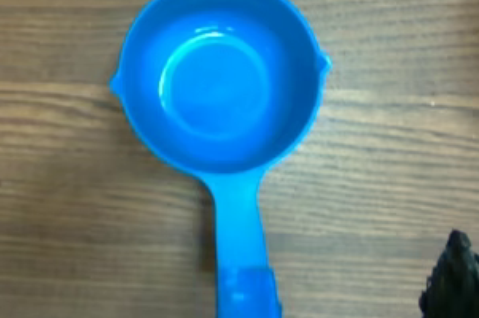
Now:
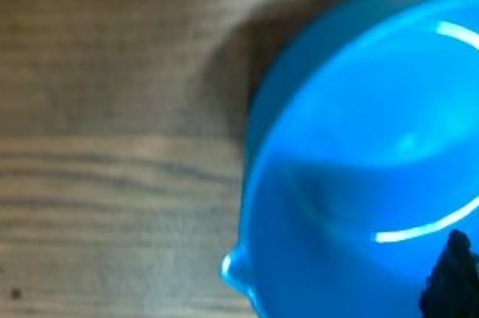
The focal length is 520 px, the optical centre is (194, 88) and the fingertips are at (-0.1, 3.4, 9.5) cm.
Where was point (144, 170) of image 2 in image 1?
[84, 104]
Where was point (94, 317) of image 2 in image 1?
[42, 201]
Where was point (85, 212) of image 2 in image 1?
[47, 128]
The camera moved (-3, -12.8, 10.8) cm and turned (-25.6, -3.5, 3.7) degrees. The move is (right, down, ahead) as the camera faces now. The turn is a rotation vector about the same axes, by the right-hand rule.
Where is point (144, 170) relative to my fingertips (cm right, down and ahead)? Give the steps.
In image 1: (84, 104)
Lens distortion: small
Corrected for the turn = (84, 104) rotated by (25.6, 3.5, -3.7) degrees = (102, -133)
Shift in y = -133 - 170 = -303 px
Pixels from centre = -133 - 88 = -221 px
Depth = (focal length * move down - pixels from centre * move ahead) / shift = (520 * (-12.8) - (-221) * 10.8) / (-303) = (-6656 - (-2386.8)) / (-303) = -4269.2 / (-303) = 14.1 cm
Right of the camera = (x - centre x) * depth / focal length = (144 - 194) * 14.1 / 520 = -1.4 cm
Down from the camera = (y - centre y) * depth / focal length = (170 - 88) * 14.1 / 520 = 2.2 cm
From the fingertips = (right, down, depth) - fingertips = (-1.4, 2.2, 14.1) - (-0.1, 3.4, 9.5) = (-1.3, -1.2, 4.6) cm
Would the fingertips close on that exact spot? no
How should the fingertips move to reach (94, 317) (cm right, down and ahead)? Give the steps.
In image 1: (42, 201)
Lens distortion: small
Corrected for the turn = (42, 201) rotated by (25.6, 3.5, -3.7) degrees = (76, -27)
Shift in y = -27 - 317 = -344 px
Pixels from centre = -27 - 88 = -115 px
Depth = (focal length * move down - pixels from centre * move ahead) / shift = (520 * (-12.8) - (-115) * 10.8) / (-344) = (-6656 - (-1242)) / (-344) = -5414 / (-344) = 15.7 cm
Right of the camera = (x - centre x) * depth / focal length = (94 - 194) * 15.7 / 520 = -3.0 cm
Down from the camera = (y - centre y) * depth / focal length = (317 - 88) * 15.7 / 520 = 6.9 cm
From the fingertips = (right, down, depth) - fingertips = (-3.0, 6.9, 15.7) - (-0.1, 3.4, 9.5) = (-2.9, 3.5, 6.2) cm
Would the fingertips close on that exact spot? no
